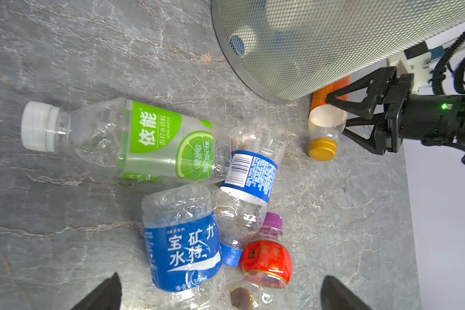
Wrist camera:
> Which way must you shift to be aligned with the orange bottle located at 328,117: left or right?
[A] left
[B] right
B
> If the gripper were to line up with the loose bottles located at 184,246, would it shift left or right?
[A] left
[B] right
A
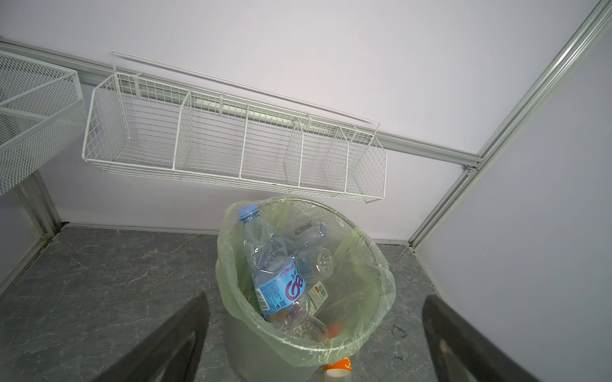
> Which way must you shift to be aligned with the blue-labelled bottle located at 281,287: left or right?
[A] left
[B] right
A
